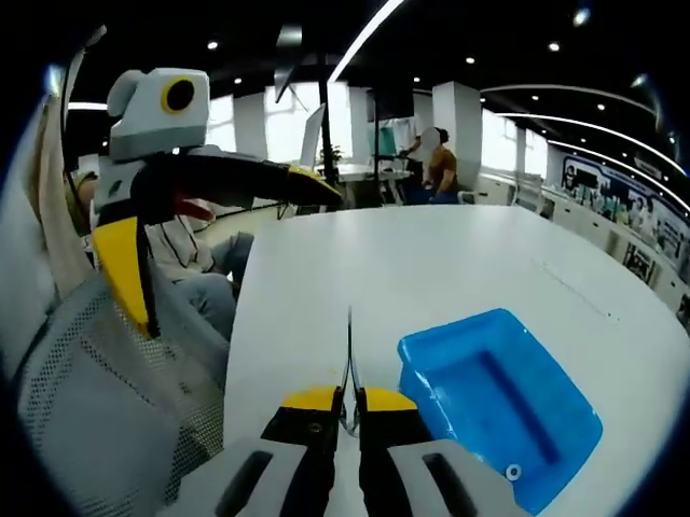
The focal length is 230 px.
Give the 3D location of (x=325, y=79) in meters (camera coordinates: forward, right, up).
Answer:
(0.619, -0.088, 0.735)

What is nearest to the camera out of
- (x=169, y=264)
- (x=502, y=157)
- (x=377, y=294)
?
(x=377, y=294)

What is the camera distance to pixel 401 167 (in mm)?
2022

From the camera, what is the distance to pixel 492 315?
0.593 feet

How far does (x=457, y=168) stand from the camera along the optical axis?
6.036 ft

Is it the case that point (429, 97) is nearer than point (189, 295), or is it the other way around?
point (189, 295)

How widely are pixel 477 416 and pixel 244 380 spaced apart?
0.216m

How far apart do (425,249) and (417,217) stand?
233mm

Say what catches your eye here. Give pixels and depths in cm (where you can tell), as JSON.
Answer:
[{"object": "blue container", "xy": [501, 404], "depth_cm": 14.4}, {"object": "tweezers", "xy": [350, 349]}]

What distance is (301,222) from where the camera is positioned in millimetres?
613

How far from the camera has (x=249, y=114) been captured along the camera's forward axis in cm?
300.4

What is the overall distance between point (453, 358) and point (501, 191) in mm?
3013

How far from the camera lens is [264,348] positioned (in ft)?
0.746

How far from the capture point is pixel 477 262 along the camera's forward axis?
1.234 ft

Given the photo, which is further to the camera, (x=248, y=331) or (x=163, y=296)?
(x=248, y=331)

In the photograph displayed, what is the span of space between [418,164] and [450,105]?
1.862 m

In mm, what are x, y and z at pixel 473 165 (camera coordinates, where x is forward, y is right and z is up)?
(1818, 1241, 1078)

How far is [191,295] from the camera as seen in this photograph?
2.036 feet
